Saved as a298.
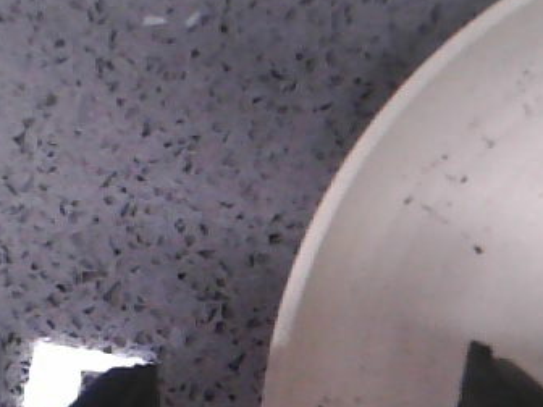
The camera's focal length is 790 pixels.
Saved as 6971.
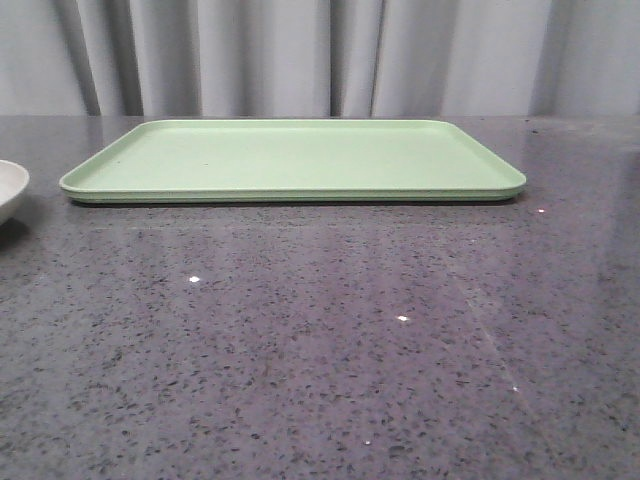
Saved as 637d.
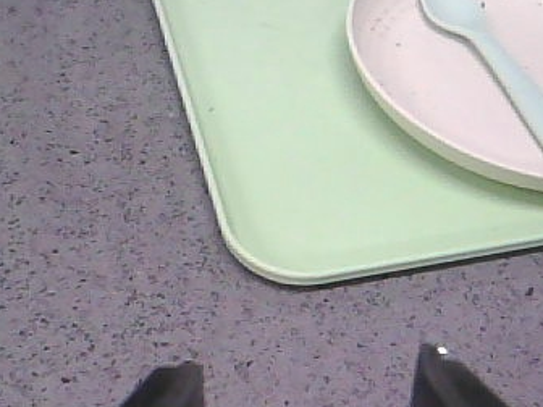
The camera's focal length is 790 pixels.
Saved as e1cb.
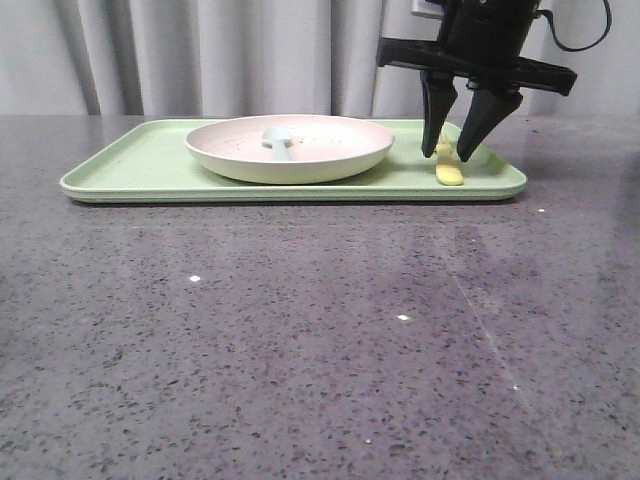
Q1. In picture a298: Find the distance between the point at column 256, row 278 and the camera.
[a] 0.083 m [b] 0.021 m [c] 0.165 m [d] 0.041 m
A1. c

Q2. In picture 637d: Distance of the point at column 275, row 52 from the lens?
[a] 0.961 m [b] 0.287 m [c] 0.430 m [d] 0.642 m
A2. c

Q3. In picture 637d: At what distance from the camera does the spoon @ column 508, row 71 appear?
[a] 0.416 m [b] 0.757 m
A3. a

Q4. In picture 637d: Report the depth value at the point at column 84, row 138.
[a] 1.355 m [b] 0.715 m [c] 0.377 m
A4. c

